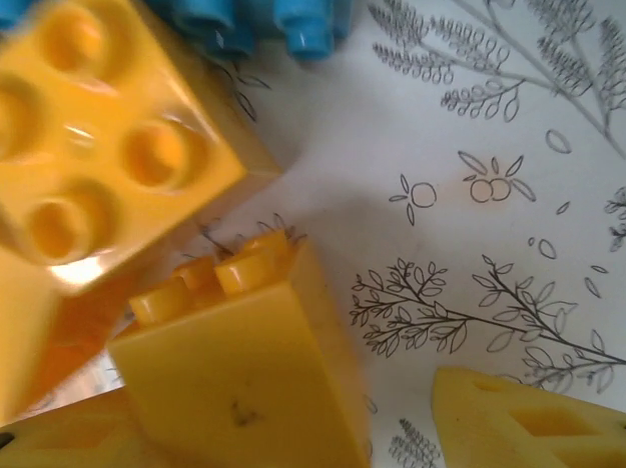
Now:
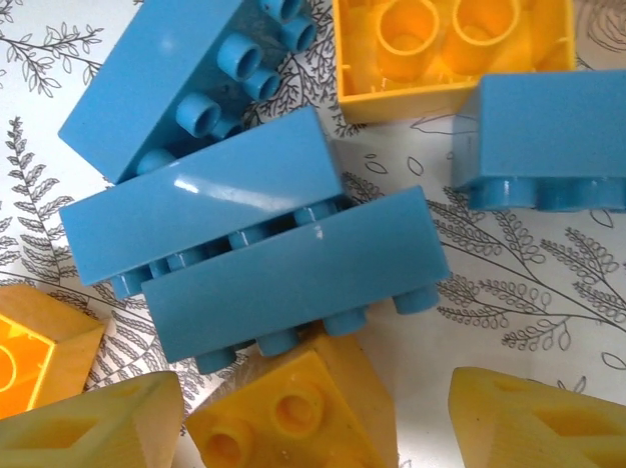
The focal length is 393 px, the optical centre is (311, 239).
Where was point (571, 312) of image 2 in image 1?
[527, 75]
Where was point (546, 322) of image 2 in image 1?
[496, 83]
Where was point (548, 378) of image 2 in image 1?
[483, 153]
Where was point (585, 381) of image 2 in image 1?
[522, 161]
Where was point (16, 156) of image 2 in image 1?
out of view
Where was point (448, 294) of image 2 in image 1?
[390, 29]
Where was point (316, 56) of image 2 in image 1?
out of view
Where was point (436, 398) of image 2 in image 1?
[350, 161]
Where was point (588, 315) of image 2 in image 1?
[545, 82]
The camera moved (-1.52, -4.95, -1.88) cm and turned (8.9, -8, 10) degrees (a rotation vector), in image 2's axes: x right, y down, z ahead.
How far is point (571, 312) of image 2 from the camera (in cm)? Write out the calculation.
Same point in image 1: (527, 75)
Lens distortion: small
With the camera's turn undone = (527, 75) rotated by (-8.9, 8, -10) degrees = (560, 92)
Shift in y = 92 − 312 = -220 px
Pixels from centre = 92 − 239 = -147 px
Depth = (focal length × move down − pixels from centre × move ahead) ÷ shift = (393 × (-4.95) − (-147) × (-1.88)) ÷ (-220) = (-1945.35 − 276.36) ÷ (-220) = -2221.71 ÷ (-220) = 10.1 cm
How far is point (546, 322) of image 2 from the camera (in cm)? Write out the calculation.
Same point in image 1: (496, 83)
Lens distortion: small
With the camera's turn undone = (496, 83) rotated by (-8.9, 8, -10) degrees = (529, 107)
Shift in y = 107 − 322 = -215 px
Pixels from centre = 107 − 239 = -132 px
Depth = (focal length × move down − pixels from centre × move ahead) ÷ shift = (393 × (-4.95) − (-132) × (-1.88)) ÷ (-215) = (-1945.35 − 248.16) ÷ (-215) = -2193.51 ÷ (-215) = 10.2 cm
